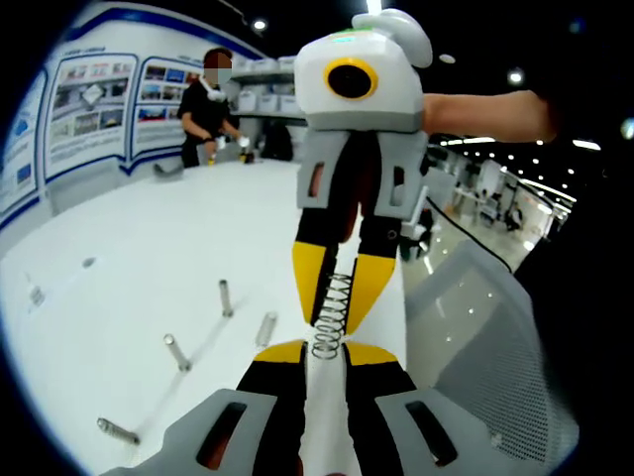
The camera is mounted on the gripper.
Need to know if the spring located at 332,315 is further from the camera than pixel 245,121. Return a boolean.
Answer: false
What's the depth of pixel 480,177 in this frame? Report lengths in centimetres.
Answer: 436
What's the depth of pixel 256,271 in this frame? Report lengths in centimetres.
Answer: 35
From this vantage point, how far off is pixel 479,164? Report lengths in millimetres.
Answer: 4377
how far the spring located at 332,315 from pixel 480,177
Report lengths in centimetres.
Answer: 641
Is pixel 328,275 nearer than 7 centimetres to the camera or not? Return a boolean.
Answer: false
